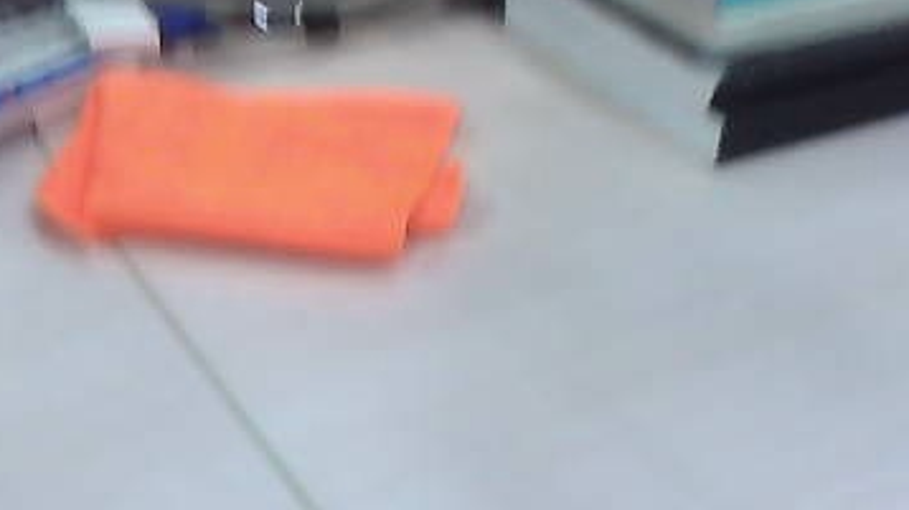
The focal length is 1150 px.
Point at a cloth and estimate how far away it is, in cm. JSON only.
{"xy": [171, 156], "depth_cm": 55.8}
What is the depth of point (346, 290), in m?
0.52
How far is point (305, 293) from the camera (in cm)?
51.8
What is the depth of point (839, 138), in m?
0.70
